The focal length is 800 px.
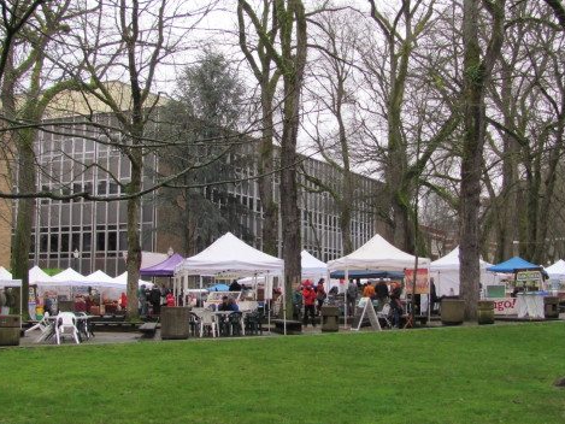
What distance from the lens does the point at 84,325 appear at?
19.6 m

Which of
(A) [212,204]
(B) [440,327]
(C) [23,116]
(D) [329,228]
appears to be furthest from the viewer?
(D) [329,228]

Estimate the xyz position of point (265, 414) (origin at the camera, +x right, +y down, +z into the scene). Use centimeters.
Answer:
(-18, 213, 850)

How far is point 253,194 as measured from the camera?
58382 millimetres

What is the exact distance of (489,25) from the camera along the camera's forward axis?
803 inches

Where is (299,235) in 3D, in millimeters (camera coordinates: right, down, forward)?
(514, 711, 24419)

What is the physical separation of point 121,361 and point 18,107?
4.61 meters

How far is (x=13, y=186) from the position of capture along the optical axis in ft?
49.6

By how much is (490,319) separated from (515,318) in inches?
188

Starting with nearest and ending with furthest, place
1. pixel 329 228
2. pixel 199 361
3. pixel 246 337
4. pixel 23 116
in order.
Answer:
1. pixel 23 116
2. pixel 199 361
3. pixel 246 337
4. pixel 329 228

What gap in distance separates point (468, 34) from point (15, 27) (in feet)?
52.4

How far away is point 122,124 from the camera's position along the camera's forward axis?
9.01 meters

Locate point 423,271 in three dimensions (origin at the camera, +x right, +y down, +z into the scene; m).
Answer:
(4.73, 2.00, 26.93)

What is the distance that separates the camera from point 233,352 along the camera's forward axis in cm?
1501

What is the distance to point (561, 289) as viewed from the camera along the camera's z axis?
4299 cm

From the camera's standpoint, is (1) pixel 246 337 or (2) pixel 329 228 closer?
(1) pixel 246 337

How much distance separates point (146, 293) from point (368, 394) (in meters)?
22.0

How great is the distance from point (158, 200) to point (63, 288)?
7888mm

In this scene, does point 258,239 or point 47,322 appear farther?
point 258,239

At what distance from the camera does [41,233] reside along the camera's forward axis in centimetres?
5776

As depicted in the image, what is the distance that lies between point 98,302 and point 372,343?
20.3m

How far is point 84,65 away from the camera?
25.6 ft

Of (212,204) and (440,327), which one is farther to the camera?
(212,204)
